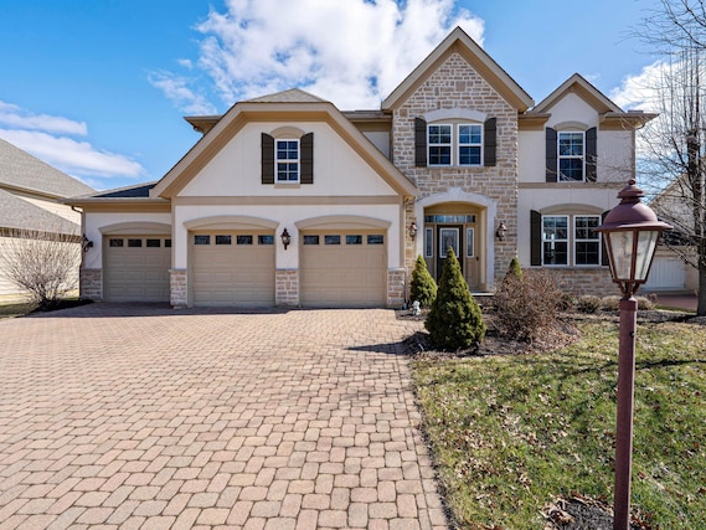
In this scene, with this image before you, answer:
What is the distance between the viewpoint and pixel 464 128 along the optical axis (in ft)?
42.0

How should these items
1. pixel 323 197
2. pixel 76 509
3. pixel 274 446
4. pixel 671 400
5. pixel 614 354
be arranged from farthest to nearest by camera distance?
pixel 323 197, pixel 614 354, pixel 671 400, pixel 274 446, pixel 76 509

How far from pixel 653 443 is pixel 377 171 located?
9.83 meters

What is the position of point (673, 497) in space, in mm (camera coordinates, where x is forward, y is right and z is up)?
(2906, 2839, -2052)

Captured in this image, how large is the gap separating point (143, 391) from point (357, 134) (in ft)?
30.8

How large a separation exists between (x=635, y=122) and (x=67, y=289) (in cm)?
2226

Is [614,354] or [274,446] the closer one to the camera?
[274,446]

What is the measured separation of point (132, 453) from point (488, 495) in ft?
11.3

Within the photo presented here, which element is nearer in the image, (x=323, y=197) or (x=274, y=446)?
(x=274, y=446)

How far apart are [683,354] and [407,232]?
8289 millimetres

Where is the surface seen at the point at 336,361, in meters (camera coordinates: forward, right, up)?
(6.14, -0.28, -1.74)

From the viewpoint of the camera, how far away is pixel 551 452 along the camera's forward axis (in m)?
3.45

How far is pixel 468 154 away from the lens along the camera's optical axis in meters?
12.8

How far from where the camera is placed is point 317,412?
4.31 meters

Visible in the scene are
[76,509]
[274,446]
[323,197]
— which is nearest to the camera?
[76,509]

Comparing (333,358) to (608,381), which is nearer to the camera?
(608,381)

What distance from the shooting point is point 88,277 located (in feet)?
44.7

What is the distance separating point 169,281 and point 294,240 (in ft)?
19.1

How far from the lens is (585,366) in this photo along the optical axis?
5456mm

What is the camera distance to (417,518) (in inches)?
103

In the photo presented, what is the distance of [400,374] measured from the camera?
217 inches

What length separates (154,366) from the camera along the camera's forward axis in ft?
19.9

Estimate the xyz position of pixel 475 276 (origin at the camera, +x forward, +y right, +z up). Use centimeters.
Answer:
(1331, 490, -44)
